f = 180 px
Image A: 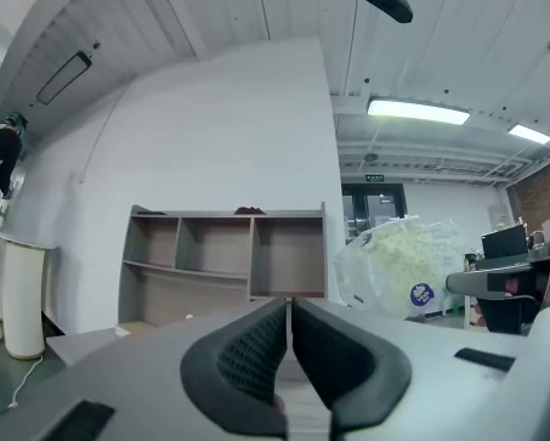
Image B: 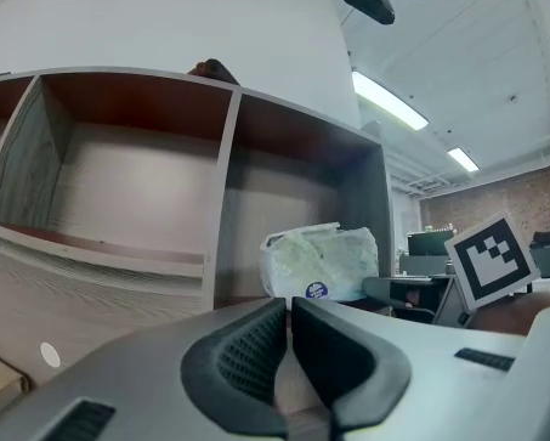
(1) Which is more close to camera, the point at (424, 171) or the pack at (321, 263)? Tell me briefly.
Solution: The pack at (321, 263), by the look of it.
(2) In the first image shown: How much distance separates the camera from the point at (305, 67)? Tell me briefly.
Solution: Around 1001 mm.
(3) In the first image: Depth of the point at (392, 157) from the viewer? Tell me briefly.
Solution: Roughly 2706 mm.
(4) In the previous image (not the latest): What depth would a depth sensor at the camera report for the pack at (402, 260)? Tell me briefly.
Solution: 182 mm.
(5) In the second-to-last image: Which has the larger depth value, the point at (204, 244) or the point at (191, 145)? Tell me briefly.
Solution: It's the point at (191, 145).
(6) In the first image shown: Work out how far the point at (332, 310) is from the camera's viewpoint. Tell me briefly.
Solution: 87 mm.
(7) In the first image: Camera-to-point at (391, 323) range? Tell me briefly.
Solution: It's 67 mm away.
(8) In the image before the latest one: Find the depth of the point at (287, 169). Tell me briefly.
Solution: 815 mm from the camera.
